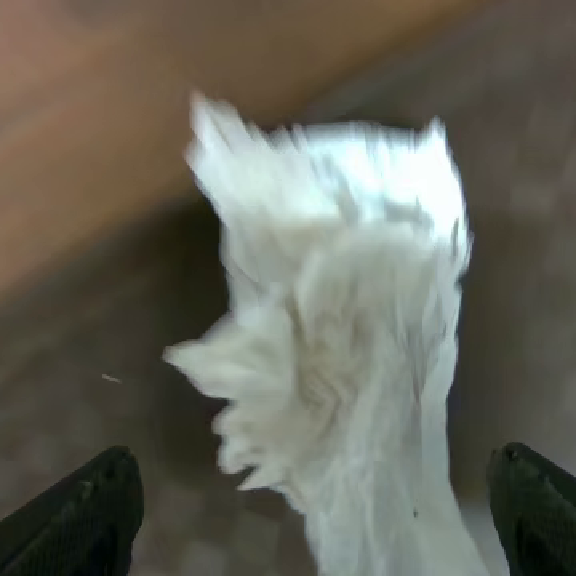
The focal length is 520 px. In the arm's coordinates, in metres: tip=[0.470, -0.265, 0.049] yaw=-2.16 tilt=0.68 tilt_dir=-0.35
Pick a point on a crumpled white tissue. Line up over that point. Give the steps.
Crumpled white tissue: pixel (340, 346)
Where the gripper would land: (331, 455)
Gap right in the image ≈ 0.002 m
Gap up in the image ≈ 0.026 m
Image right, in the arm's axes = (cos(yaw), sin(yaw)) = (cos(-2.16), sin(-2.16)) = (-0.556, -0.831)
Image up, in the arm's axes = (-sin(yaw), cos(yaw)) = (0.831, -0.556)
Move = gap right × image right + gap up × image up = 0.002 × (-0.556, -0.831) + 0.026 × (0.831, -0.556) = (0.020, -0.016) m
Target = tip + move = (0.470, -0.265) + (0.020, -0.016) = (0.490, -0.281) m
Length of the move = √(0.020² + (-0.016)²) = 0.026 m
Already lined up (within 0.02 m)? 0.026 ≥ 0.02, so no
